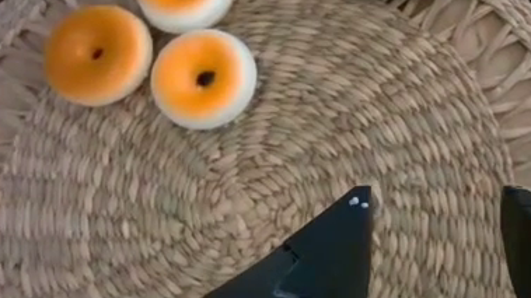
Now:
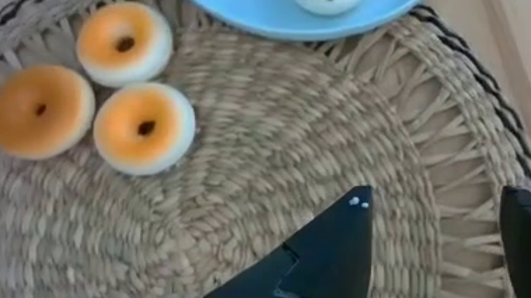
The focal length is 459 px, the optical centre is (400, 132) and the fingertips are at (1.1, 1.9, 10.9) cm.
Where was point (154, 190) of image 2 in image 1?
[211, 147]
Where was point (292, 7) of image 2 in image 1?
out of view
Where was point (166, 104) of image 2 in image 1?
[226, 54]
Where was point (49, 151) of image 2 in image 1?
[105, 98]
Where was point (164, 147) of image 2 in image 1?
[223, 101]
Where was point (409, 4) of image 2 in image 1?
out of view
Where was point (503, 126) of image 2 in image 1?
out of view
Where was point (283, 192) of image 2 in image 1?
[348, 158]
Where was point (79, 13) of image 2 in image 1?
out of view
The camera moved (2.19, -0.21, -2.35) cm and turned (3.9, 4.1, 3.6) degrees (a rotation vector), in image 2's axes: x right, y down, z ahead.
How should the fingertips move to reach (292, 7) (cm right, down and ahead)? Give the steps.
Match in image 1: out of view, so can't triangulate
Depth ≈ 26.6 cm
Right of the camera = (x - centre x) × depth / focal length = (292 - 400) × 26.6 / 459 = -6.3 cm
Down from the camera = (y - centre y) × depth / focal length = (7 - 132) × 26.6 / 459 = -7.2 cm
From the fingertips = (right, down, depth) - fingertips = (-6.3, -7.2, 26.6) - (1.1, 1.9, 10.9) = (-7.4, -9.1, 15.7) cm
Between the fingers? no
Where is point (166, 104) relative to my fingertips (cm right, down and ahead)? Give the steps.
Match in image 1: (226, 54)
Lens distortion: small, but the point shifts too little to triangulate reliably
Depth ≈ 23.0 cm
Right of the camera = (x - centre x) × depth / focal length = (166 - 400) × 23.0 / 459 = -11.7 cm
Down from the camera = (y - centre y) × depth / focal length = (104 - 132) × 23.0 / 459 = -1.4 cm
From the fingertips = (right, down, depth) - fingertips = (-11.7, -1.4, 23.0) - (1.1, 1.9, 10.9) = (-12.8, -3.3, 12.1) cm
Between the fingers? no
